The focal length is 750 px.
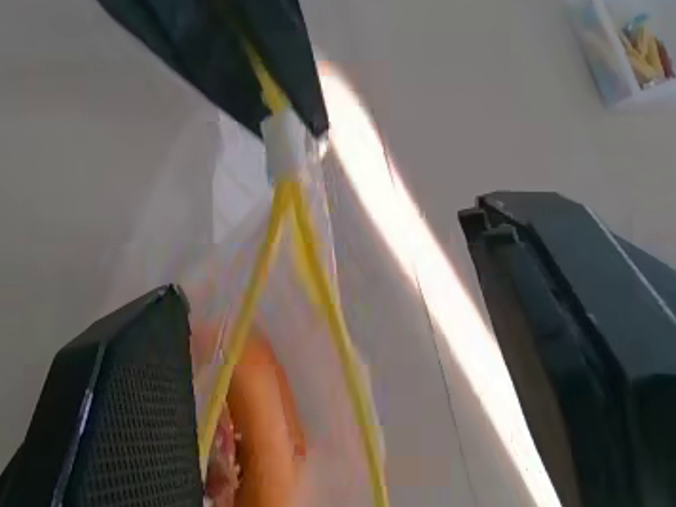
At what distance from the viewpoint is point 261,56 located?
135mm

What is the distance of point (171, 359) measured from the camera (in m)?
0.095

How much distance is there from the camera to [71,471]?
66 millimetres

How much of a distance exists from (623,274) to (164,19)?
0.299 ft

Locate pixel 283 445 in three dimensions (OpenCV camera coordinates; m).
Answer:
(-0.018, 0.060, 0.240)

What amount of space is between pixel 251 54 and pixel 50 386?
78 millimetres

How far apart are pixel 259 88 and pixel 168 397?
0.068m

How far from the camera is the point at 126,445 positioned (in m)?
0.075

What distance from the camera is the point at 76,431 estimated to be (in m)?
0.069

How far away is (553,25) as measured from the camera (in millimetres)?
485

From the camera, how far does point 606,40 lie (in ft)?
1.507

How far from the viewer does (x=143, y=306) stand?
94 millimetres

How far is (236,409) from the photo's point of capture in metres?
0.232

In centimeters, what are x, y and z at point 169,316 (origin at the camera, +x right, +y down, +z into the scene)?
(-2.3, 0.9, 10.1)

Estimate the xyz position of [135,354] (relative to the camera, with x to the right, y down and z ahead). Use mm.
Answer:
(-23, 11, 84)
